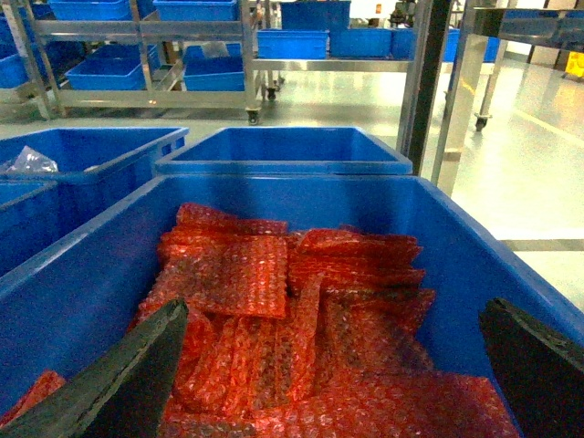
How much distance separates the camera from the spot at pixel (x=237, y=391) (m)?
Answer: 0.252 m or so.
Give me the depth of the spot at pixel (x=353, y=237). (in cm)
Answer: 40.4 cm from the camera.
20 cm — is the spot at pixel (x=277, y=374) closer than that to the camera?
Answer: No
